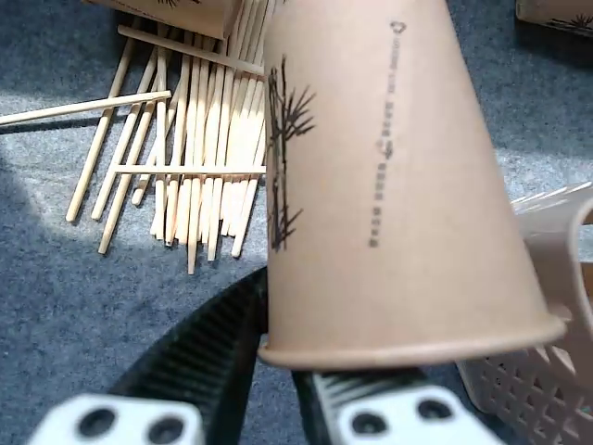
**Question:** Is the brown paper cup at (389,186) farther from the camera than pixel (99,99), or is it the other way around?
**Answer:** Pixel (99,99)

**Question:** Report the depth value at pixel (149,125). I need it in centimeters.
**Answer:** 29 cm

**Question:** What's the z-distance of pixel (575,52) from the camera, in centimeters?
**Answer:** 29 cm

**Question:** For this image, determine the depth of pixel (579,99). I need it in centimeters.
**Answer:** 28 cm

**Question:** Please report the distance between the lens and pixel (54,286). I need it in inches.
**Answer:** 12 in

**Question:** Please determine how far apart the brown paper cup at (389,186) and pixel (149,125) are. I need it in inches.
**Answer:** 10 in

